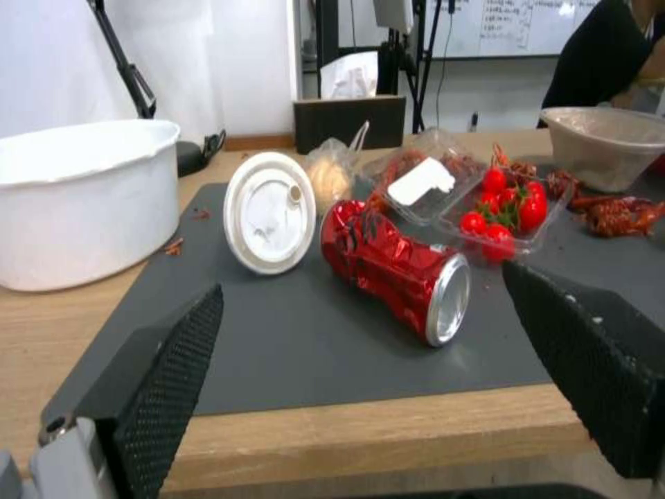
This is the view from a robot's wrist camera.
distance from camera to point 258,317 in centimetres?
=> approx. 29.5 centimeters
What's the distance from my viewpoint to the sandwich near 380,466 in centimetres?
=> There isn't a sandwich in this view.
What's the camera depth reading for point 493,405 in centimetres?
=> approx. 21.6 centimeters
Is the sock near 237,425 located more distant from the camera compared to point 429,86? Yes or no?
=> The camera can't see the sock from here.
